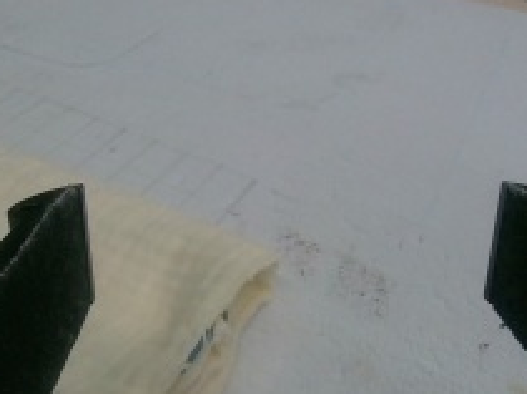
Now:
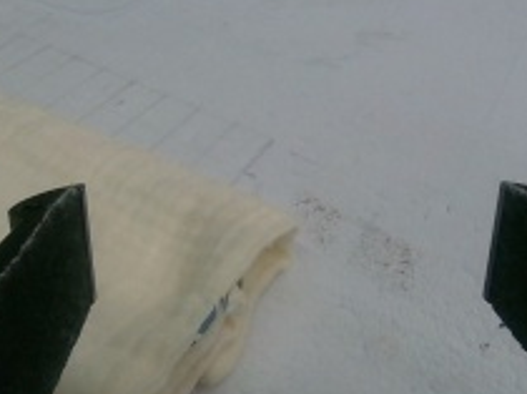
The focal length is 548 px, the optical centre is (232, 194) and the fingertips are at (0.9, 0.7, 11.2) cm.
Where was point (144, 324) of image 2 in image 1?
[137, 357]
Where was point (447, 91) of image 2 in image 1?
[420, 128]
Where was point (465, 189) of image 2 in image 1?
[437, 219]
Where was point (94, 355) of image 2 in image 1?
[91, 386]
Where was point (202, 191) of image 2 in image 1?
[189, 231]
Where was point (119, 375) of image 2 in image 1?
out of view
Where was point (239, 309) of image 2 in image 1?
[224, 340]
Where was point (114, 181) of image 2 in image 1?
[108, 225]
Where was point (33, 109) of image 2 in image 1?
[31, 159]
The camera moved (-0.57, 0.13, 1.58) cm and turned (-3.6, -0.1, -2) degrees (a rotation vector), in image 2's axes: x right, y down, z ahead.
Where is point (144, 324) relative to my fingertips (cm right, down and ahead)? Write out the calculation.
In image 1: (137, 357)
Lens distortion: small
Corrected for the turn = (137, 357) rotated by (3.6, 0.1, 2) degrees = (135, 317)
Shift in x = 135 - 144 = -9 px, too small to triangulate
Depth ≈ 14.9 cm
Right of the camera = (x - centre x) · depth / focal length = (144 - 232) · 14.9 / 548 = -2.4 cm
Down from the camera = (y - centre y) · depth / focal length = (324 - 194) · 14.9 / 548 = 3.5 cm
Offset = (right, down, depth) - fingertips = (-2.4, 3.5, 14.9) - (0.9, 0.7, 11.2) = (-3.3, 2.8, 3.7) cm
Between the fingers? no
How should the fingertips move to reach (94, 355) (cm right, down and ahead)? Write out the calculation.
In image 1: (91, 386)
Lens distortion: small
Corrected for the turn = (91, 386) rotated by (3.6, 0.1, 2) degrees = (89, 343)
Shift in y = 343 - 355 = -12 px
Pixels from centre = 343 - 194 = 149 px
Depth = (focal length · move down - pixels from centre · move ahead) / shift = (548 · 0.13 - 149 · 1.58) / (-12) = (71.24 - 235.42) / (-12) = -164.18 / (-12) = 13.7 cm
Right of the camera = (x - centre x) · depth / focal length = (94 - 232) · 13.7 / 548 = -3.4 cm
Down from the camera = (y - centre y) · depth / focal length = (355 - 194) · 13.7 / 548 = 4.0 cm
Offset = (right, down, depth) - fingertips = (-3.4, 4.0, 13.7) - (0.9, 0.7, 11.2) = (-4.3, 3.3, 2.5) cm
Between the fingers? no
